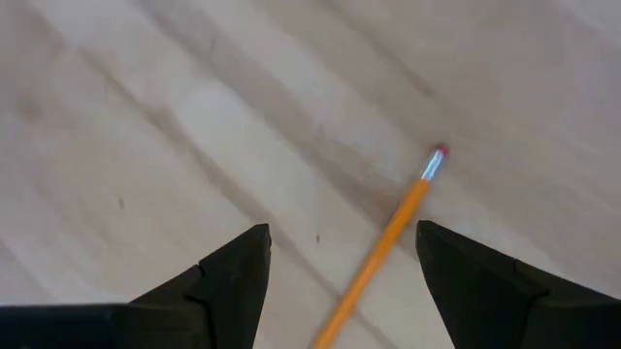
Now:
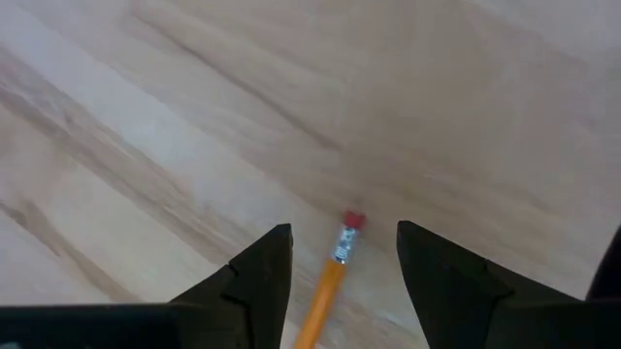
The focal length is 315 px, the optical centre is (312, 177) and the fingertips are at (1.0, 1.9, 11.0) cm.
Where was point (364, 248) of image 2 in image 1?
[446, 177]
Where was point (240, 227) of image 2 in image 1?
[346, 146]
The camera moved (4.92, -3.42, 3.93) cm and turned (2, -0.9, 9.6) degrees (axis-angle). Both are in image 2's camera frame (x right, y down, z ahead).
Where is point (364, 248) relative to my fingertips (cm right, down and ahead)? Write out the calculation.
In image 1: (446, 177)
Lens distortion: small
With the camera's turn undone = (446, 177) rotated by (-2, 0.9, -9.6) degrees = (451, 165)
Parallax in x = 451 - 364 = 87 px
Pixels from centre = 451 - 312 = 139 px
Depth = (focal length * move right - pixels from centre * move ahead) / parallax = (315 * 4.92 - 139 * 3.93) / 87 = (1549.8 - 546.27) / 87 = 1003.53 / 87 = 11.5 cm
Right of the camera = (x - centre x) * depth / focal length = (364 - 312) * 11.5 / 315 = 1.9 cm
Down from the camera = (y - centre y) * depth / focal length = (248 - 177) * 11.5 / 315 = 2.6 cm
From the fingertips = (right, down, depth) - fingertips = (1.9, 2.6, 11.5) - (1.0, 1.9, 11.0) = (0.9, 0.7, 0.5) cm
Between the fingers? yes
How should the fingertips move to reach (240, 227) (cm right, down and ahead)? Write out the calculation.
In image 1: (346, 146)
Lens distortion: small
With the camera's turn undone = (346, 146) rotated by (-2, 0.9, -9.6) degrees = (346, 151)
Parallax in x = 346 - 240 = 106 px
Pixels from centre = 346 - 312 = 34 px
Depth = (focal length * move right - pixels from centre * move ahead) / parallax = (315 * 4.92 - 34 * 3.93) / 106 = (1549.8 - 133.62) / 106 = 1416.18 / 106 = 13.4 cm
Right of the camera = (x - centre x) * depth / focal length = (240 - 312) * 13.4 / 315 = -3.1 cm
Down from the camera = (y - centre y) * depth / focal length = (227 - 177) * 13.4 / 315 = 2.1 cm
From the fingertips = (right, down, depth) - fingertips = (-3.1, 2.1, 13.4) - (1.0, 1.9, 11.0) = (-4.1, 0.2, 2.4) cm
Between the fingers? no
